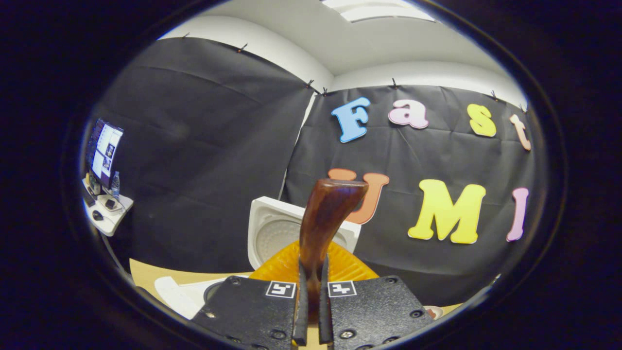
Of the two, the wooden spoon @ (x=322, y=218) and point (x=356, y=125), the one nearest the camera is the wooden spoon @ (x=322, y=218).
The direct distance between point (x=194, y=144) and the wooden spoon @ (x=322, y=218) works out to 33.2 inches.
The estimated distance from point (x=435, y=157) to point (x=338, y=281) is 31.8 inches.
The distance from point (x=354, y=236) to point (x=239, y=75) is 42.6 inches.
